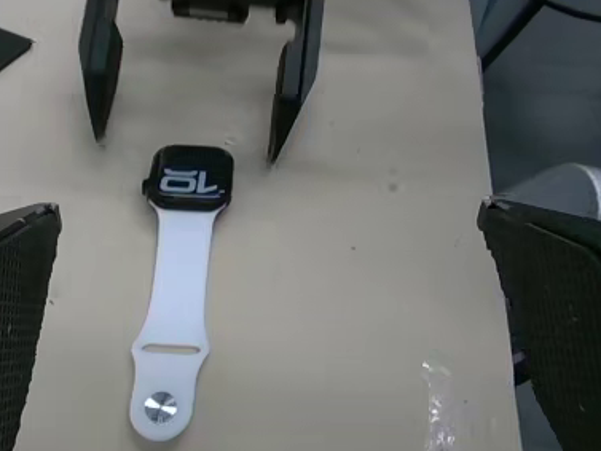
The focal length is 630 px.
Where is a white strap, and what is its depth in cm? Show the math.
Location: (169, 349)
Edge pixels: (146, 322), (204, 327)
Size in the image = sqrt((204 - 146)^2 + (327 - 322)^2) = 58 px
Real size: about 2.2 cm
Depth = focal length * real size / size in the image = 630 * 2.2 / 58 = 23.9 cm
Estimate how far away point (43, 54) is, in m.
0.353
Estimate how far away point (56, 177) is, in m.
0.286
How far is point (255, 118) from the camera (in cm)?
31.3
